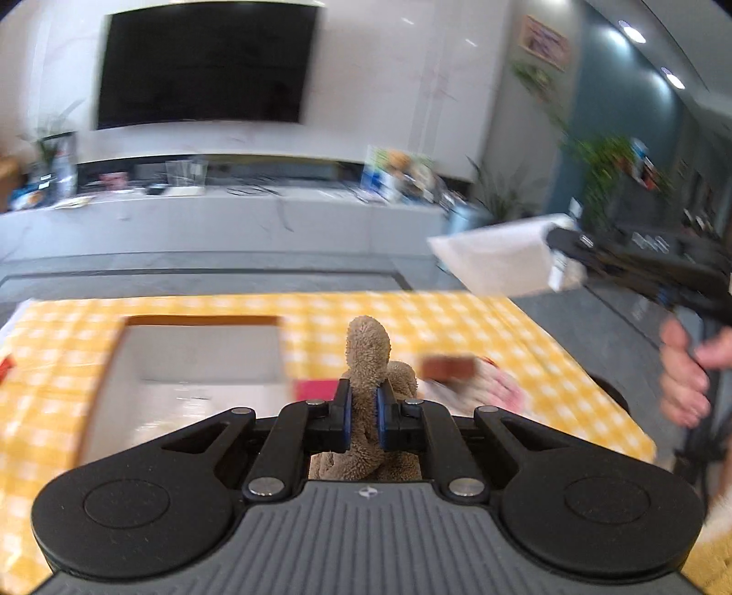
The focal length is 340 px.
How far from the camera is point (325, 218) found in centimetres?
173.9

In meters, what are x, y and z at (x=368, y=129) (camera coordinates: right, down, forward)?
(0.011, -1.007, 1.774)

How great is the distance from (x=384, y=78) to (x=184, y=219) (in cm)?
132.7

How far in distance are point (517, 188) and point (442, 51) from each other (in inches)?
45.22

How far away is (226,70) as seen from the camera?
1.296 m

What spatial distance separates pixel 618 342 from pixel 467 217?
116.3 centimetres

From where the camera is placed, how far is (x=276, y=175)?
1.785 m

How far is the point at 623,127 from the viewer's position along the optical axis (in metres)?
2.121

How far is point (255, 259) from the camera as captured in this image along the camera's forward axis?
5.460 ft

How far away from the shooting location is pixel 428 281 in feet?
5.857

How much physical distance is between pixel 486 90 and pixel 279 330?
7.036 ft

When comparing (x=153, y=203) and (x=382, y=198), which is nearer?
(x=153, y=203)

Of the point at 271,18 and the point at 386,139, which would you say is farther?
the point at 386,139

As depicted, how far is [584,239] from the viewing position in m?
0.201

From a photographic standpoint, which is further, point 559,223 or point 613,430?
point 613,430

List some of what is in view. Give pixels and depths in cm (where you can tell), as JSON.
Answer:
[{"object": "yellow checked table", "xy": [412, 316], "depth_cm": 66.5}, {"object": "red box lid", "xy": [316, 389], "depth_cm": 30.5}, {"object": "brown fuzzy plush cloth", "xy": [368, 348], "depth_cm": 13.4}, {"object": "bag", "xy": [499, 266]}, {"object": "brown sponge", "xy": [449, 366], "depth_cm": 43.0}, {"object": "open white-lined box", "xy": [192, 362], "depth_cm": 40.8}]

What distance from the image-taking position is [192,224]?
5.067ft

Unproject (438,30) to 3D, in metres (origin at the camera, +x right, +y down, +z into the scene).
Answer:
(0.424, -1.624, 1.497)
